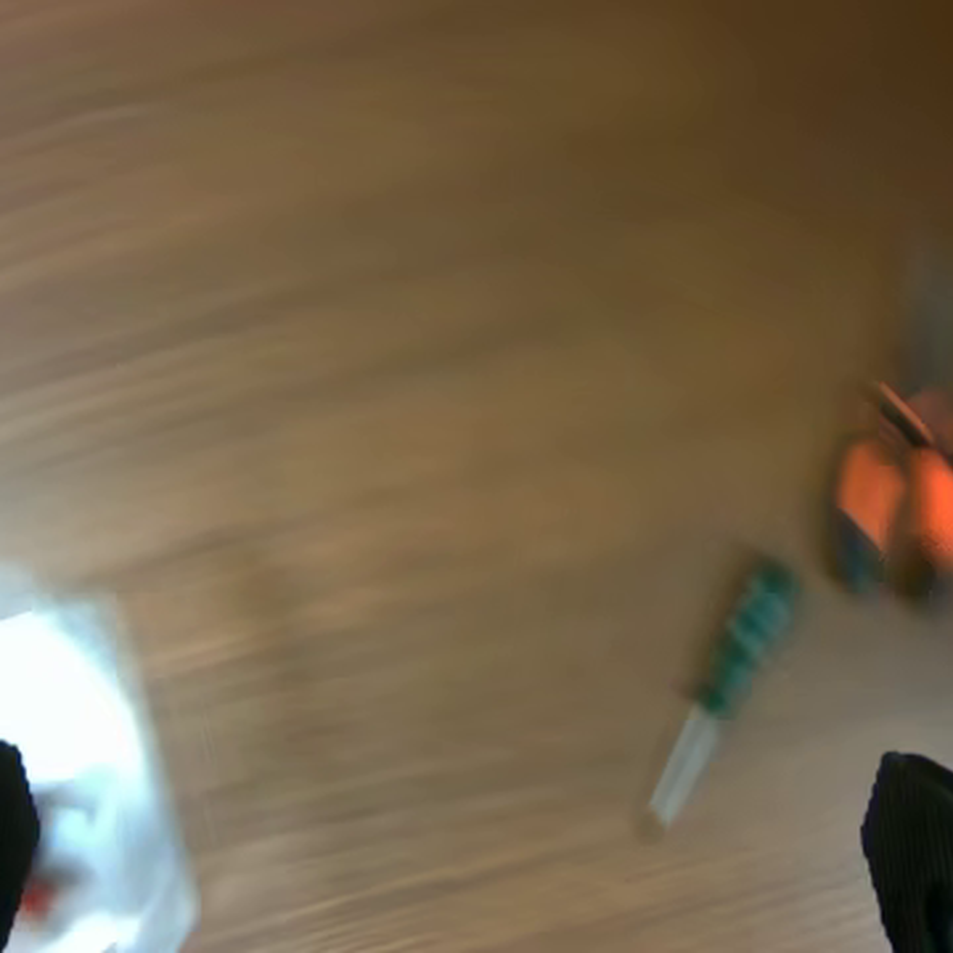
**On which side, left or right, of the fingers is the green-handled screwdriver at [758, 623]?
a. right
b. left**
a

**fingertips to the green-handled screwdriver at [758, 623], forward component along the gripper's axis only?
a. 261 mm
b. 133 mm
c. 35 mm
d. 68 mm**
a

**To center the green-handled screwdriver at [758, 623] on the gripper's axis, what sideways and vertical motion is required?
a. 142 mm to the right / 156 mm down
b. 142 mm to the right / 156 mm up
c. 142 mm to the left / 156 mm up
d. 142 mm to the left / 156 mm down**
a

